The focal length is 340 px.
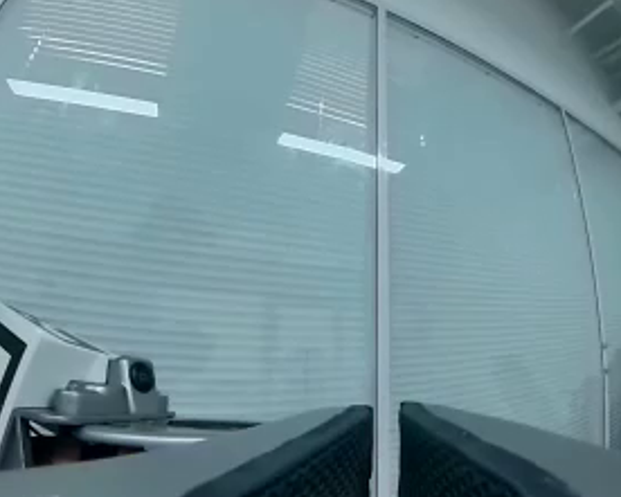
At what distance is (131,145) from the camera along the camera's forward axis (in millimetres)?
728

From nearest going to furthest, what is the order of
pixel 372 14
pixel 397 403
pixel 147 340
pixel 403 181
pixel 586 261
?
pixel 147 340 < pixel 397 403 < pixel 403 181 < pixel 372 14 < pixel 586 261

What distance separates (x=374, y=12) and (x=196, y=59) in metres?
0.67

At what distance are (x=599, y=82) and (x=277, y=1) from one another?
2.31 meters

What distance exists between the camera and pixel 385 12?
106.1cm

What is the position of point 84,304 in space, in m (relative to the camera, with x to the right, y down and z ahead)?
(-0.445, 0.110, 0.638)

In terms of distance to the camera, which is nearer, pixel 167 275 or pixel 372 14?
pixel 167 275

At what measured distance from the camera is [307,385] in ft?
2.40

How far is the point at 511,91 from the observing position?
4.072 ft

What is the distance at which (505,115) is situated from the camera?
1.18m

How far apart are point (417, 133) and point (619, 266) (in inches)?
53.11

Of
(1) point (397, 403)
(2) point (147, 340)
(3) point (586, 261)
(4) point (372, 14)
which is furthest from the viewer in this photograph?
(3) point (586, 261)

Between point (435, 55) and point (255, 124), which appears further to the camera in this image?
point (435, 55)

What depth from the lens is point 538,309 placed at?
3.285ft

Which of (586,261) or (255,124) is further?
(586,261)

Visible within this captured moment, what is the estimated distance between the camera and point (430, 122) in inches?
39.93

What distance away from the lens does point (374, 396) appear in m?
0.76

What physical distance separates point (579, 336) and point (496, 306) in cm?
51.3

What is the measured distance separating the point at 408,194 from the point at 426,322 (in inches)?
14.17

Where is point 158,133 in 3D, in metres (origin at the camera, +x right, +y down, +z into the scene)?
(-0.351, -0.253, 0.751)

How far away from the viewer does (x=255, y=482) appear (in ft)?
0.23

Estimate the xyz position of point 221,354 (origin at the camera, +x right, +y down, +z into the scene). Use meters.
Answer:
(-0.185, 0.214, 0.697)

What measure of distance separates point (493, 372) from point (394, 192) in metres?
0.61
